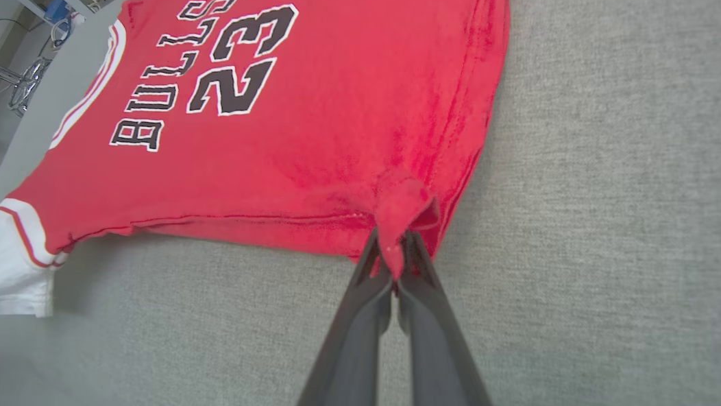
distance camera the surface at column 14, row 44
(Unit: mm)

Approx. 2286 mm.

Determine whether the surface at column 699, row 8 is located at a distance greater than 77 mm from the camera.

Yes.

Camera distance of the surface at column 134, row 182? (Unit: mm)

Approx. 240 mm.

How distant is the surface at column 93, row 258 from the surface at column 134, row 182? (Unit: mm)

Approx. 99 mm.

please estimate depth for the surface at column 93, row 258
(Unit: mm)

Approx. 285 mm.

